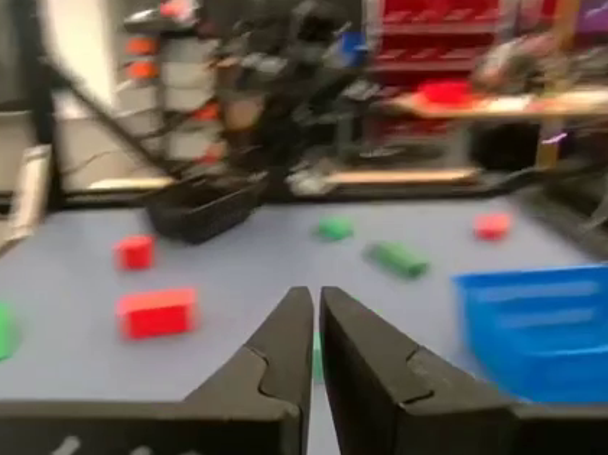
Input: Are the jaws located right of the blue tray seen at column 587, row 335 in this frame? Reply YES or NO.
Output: NO
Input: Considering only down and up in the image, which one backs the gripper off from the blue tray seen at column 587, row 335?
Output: up
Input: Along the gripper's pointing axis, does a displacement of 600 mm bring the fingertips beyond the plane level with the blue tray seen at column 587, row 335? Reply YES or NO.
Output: YES
